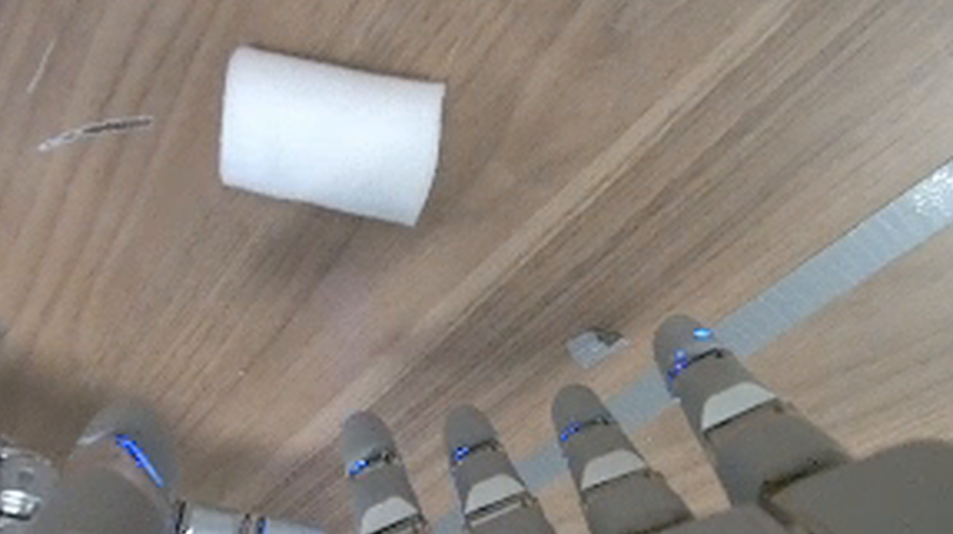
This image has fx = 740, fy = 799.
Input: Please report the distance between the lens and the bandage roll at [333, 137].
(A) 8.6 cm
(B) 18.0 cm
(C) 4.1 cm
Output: B
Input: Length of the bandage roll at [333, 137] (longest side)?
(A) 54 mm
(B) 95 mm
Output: A
